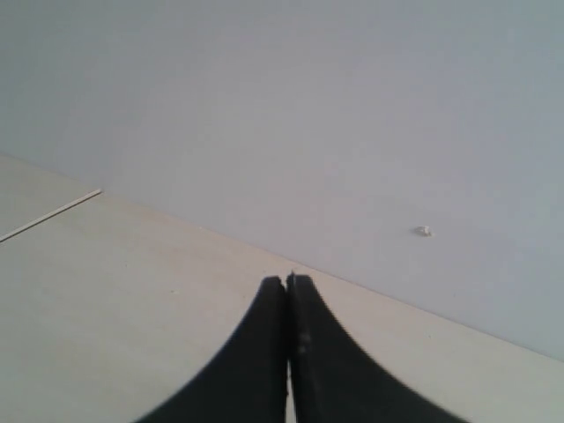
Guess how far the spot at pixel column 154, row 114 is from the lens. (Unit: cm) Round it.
66
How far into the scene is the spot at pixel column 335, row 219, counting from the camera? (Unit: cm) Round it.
67
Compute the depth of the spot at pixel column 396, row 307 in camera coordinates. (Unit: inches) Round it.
27
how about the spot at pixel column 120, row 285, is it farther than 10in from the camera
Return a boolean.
True
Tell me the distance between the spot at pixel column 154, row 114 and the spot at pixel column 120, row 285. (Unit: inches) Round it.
11
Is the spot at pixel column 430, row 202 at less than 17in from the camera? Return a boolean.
False
